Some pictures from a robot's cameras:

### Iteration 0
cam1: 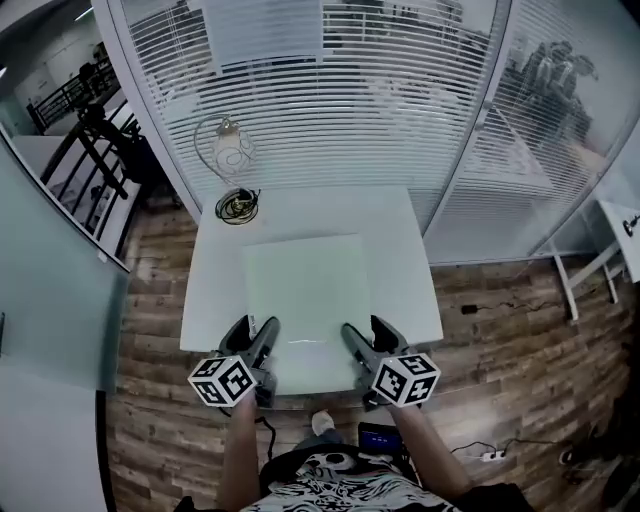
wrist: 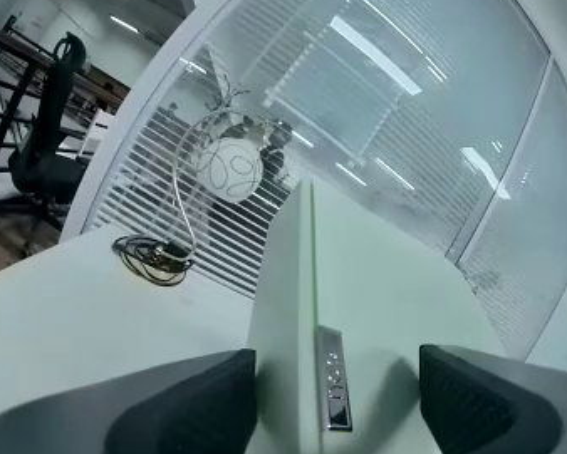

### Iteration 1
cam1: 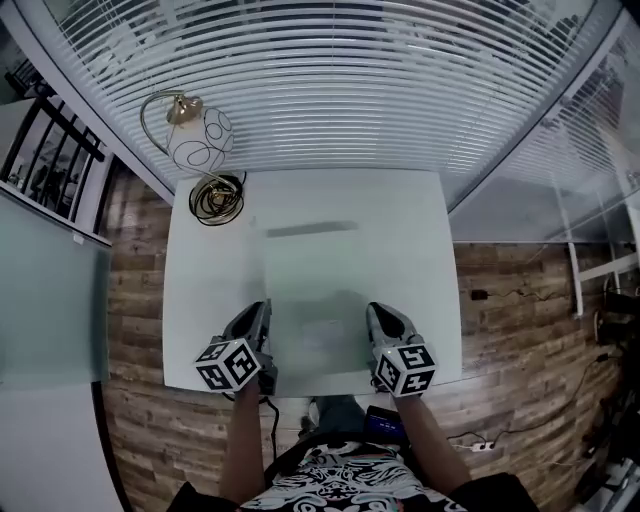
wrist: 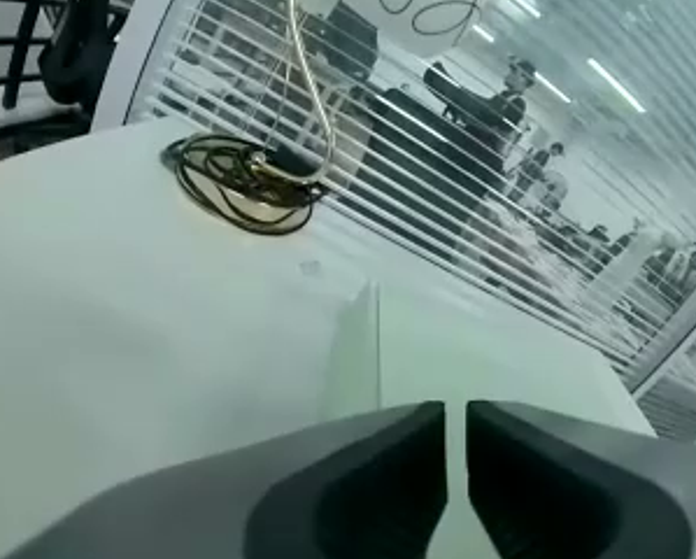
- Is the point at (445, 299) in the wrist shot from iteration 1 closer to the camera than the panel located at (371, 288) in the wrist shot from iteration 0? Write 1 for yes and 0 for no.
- 0
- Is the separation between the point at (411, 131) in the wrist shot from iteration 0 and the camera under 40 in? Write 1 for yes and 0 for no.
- 1
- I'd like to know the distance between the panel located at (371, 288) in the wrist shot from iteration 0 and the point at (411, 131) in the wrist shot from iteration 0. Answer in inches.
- 28.6 in
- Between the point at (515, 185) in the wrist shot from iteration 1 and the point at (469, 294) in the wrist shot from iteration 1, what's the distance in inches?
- 6.6 in
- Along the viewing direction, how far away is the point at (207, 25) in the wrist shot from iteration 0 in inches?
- 21.2 in
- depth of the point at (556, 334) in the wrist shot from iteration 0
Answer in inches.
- 38.9 in
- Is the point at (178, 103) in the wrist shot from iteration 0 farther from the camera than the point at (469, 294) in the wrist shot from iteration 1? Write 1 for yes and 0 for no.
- 1
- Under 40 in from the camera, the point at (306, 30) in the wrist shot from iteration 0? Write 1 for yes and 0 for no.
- 1
